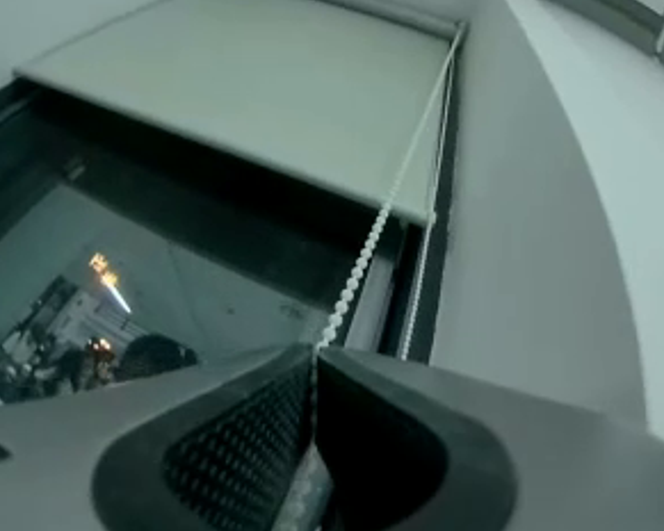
estimated depth of the white roller blind at (x=243, y=87):
0.483 m
real distance point (x=252, y=288) to point (x=407, y=110):
0.401 m
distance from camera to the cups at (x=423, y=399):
not in frame
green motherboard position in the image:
not in this picture
